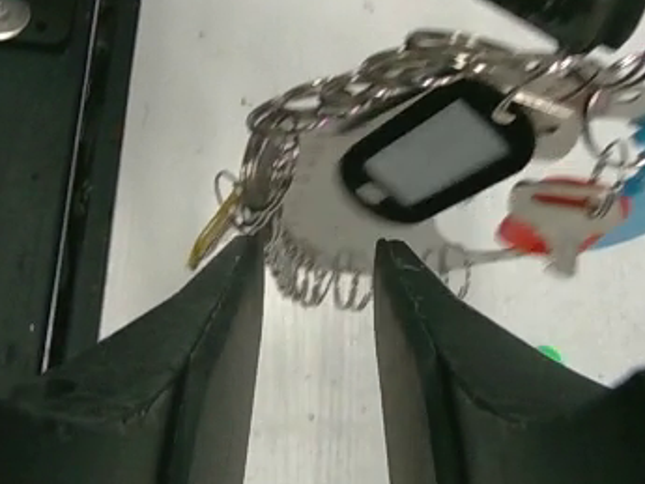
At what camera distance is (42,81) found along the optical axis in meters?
0.399

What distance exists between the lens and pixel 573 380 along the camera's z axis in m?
0.079

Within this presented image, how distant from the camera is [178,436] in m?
0.068

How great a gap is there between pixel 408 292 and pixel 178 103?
32.8 centimetres

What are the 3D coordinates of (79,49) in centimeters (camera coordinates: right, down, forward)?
(-13.7, -10.9, 40.7)

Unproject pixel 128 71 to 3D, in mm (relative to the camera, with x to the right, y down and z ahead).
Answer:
(-111, -98, 416)

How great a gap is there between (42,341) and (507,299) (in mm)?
246

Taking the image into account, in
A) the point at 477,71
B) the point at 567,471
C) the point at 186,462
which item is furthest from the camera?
the point at 477,71

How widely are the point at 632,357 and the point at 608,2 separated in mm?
345

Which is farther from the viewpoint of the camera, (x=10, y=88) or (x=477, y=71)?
(x=10, y=88)

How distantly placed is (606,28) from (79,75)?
0.344 meters

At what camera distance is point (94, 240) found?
38.8cm

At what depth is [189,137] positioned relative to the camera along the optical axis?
0.409 metres

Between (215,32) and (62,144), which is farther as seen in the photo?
(215,32)

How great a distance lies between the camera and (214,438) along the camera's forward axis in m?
0.085

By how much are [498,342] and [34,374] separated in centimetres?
31.9

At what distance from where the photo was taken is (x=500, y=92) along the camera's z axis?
124mm

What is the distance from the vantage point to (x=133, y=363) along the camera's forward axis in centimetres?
8.4

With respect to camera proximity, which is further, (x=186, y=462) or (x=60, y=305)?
(x=60, y=305)

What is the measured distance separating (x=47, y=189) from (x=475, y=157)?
0.999ft

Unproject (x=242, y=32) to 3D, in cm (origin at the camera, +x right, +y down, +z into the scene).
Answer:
(-4.8, -12.5, 43.1)

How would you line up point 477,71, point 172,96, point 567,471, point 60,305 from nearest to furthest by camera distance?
point 567,471 → point 477,71 → point 60,305 → point 172,96

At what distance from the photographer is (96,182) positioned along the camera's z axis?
0.397 metres
